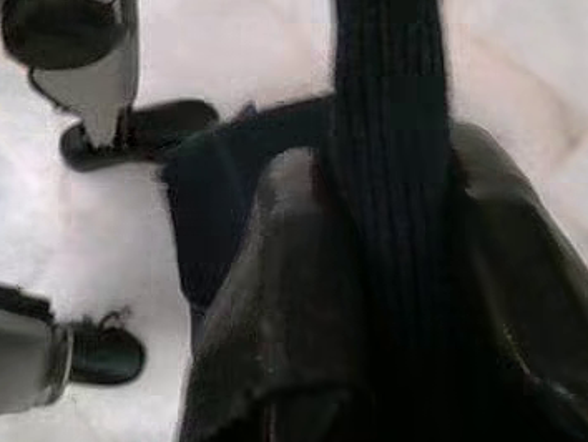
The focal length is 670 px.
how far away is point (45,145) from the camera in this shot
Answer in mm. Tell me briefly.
Around 769 millimeters.
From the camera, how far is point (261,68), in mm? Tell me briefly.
Looks like 805 millimeters.
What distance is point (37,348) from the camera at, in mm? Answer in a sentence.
It's 431 millimeters away.
